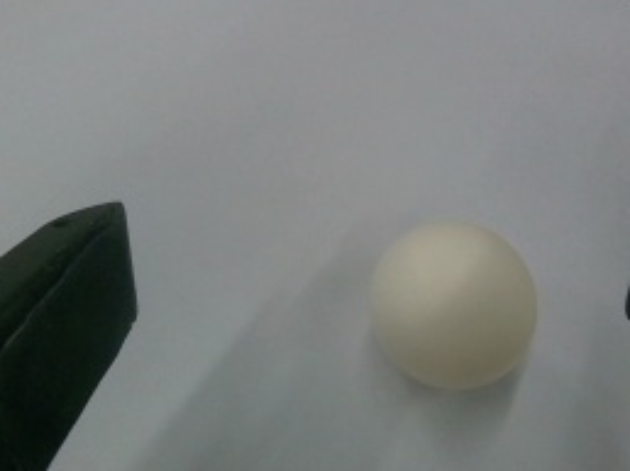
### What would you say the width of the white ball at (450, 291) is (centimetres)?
roughly 3.8 cm

